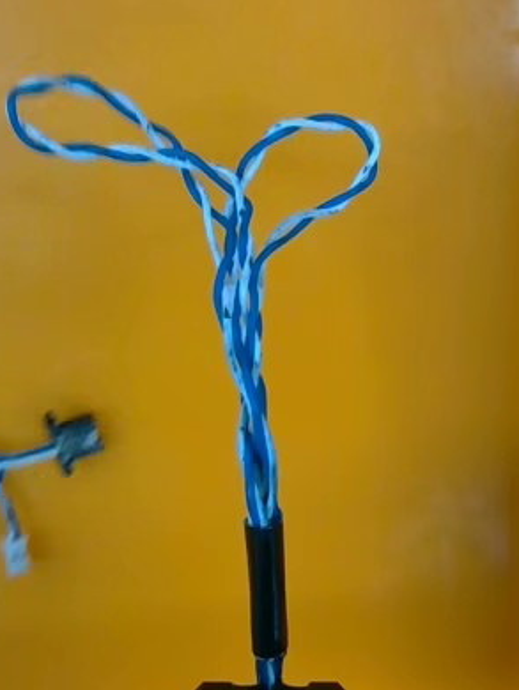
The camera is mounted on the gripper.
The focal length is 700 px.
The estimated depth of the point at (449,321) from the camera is 14.9 cm.
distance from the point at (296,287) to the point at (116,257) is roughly 3.7 cm
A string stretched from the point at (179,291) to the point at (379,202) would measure 4.4 cm.
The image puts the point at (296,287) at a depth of 14.6 cm.
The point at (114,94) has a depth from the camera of 13.4 cm.
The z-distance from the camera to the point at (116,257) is 14.3 cm.
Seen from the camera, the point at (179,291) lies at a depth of 14.5 cm.
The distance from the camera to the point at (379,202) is 14.1 cm.
